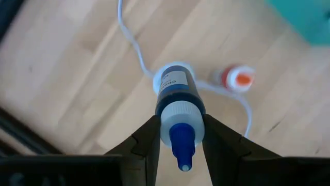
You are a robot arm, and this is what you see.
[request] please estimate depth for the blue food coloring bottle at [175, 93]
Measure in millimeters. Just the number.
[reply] 109
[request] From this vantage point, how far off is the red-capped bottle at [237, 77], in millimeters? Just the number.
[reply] 193
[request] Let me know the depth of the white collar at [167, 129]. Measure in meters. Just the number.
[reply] 0.095
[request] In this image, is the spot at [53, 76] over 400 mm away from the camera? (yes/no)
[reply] No.
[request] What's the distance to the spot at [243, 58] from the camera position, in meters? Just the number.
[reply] 0.281
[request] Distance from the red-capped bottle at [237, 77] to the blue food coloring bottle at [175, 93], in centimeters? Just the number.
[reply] 11.5
